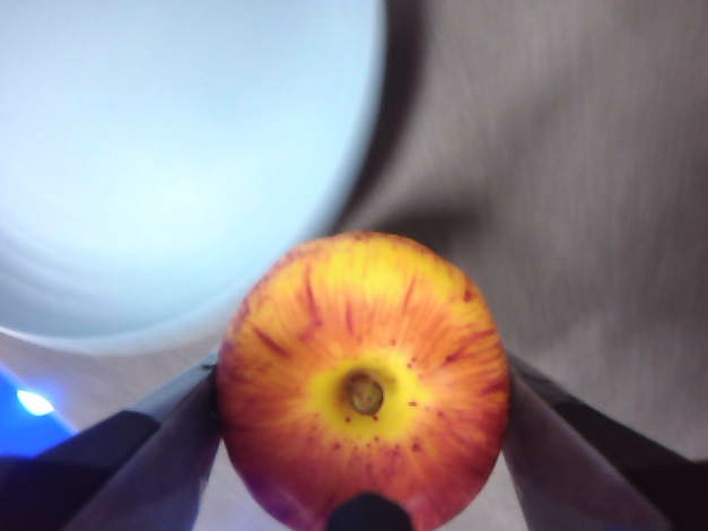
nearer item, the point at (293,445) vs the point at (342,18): the point at (293,445)
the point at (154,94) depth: 18 cm
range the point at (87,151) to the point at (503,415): 17 cm
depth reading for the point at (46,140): 19 cm
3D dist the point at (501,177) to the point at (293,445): 11 cm
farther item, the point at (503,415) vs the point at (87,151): the point at (87,151)
